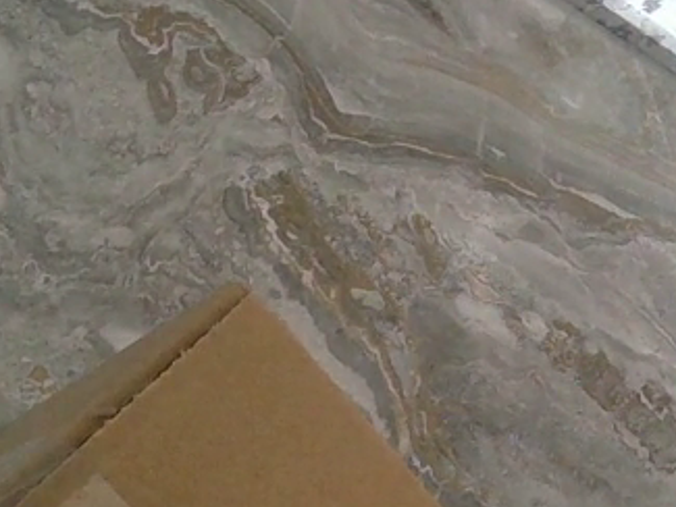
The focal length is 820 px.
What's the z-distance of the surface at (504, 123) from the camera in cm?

I'd say 41.6 cm.

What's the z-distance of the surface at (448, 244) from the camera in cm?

I'd say 37.5 cm.

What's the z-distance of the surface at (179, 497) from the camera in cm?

I'd say 11.7 cm.

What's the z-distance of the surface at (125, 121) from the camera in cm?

I'd say 31.5 cm.

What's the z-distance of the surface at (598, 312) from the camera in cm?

I'd say 41.4 cm.

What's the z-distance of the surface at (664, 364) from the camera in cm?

I'd say 42.9 cm.

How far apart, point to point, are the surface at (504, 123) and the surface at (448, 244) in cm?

Close to 8.2 cm.

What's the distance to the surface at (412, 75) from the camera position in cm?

39.3 cm from the camera.

